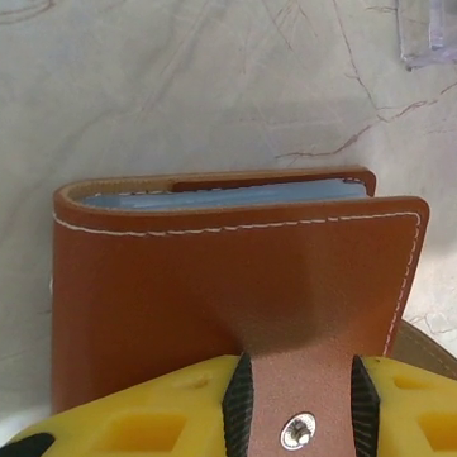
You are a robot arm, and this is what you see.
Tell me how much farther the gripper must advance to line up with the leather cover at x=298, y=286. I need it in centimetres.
0.9
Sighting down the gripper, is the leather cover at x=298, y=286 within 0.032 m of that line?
Yep
